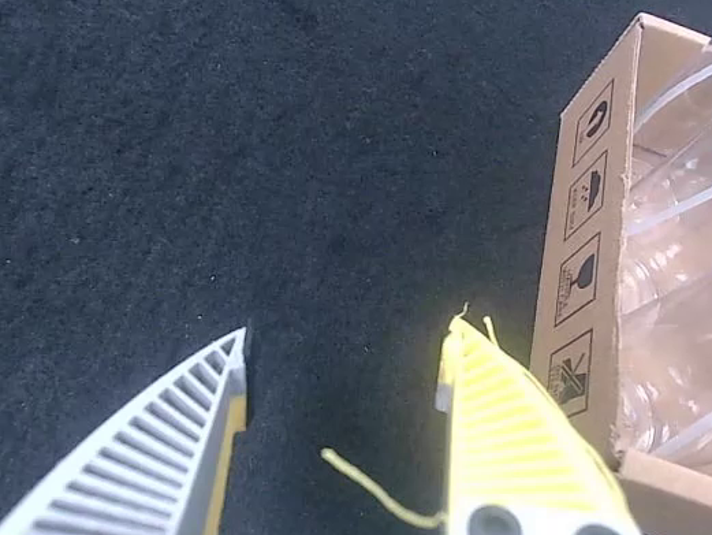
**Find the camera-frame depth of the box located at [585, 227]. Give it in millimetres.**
Depth: 193 millimetres.

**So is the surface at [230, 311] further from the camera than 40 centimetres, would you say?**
nope

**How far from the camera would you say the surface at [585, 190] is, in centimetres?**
It's roughly 20.2 centimetres from the lens.

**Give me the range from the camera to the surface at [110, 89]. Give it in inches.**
Close to 8.4 inches.

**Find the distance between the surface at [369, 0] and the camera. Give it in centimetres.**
26.0 centimetres or so.

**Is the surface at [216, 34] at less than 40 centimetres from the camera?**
yep

